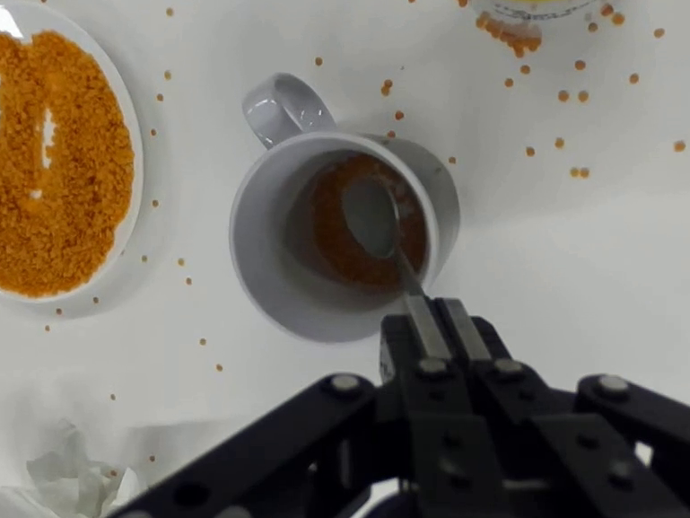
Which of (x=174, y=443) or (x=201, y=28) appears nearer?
(x=201, y=28)

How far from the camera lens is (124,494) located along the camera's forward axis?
1.304ft

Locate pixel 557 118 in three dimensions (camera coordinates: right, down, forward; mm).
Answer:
(104, -69, 308)

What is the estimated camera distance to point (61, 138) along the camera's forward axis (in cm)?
37.7

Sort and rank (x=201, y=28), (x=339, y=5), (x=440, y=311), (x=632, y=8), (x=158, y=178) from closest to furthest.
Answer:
(x=440, y=311), (x=632, y=8), (x=339, y=5), (x=201, y=28), (x=158, y=178)

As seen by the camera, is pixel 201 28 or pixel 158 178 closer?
pixel 201 28

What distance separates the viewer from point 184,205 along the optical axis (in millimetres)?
374

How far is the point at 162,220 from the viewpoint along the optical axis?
1.247ft

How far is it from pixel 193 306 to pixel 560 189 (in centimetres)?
22.5

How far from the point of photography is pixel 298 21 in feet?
1.098

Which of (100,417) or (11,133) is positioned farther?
(100,417)

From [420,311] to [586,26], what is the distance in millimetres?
208

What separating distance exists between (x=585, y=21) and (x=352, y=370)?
0.718 ft

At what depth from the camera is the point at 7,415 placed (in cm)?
44.6

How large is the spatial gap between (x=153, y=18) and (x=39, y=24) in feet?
0.247

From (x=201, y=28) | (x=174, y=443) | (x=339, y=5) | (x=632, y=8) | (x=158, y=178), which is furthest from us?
(x=174, y=443)

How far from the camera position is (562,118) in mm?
307

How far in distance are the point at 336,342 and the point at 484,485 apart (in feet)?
0.541

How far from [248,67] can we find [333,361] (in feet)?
0.580

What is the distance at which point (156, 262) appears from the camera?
0.387m

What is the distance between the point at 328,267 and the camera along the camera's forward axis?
342 mm

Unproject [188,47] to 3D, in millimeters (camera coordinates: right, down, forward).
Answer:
(-91, -123, 355)

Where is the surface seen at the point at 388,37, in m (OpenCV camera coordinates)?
(0.023, -0.116, 0.323)
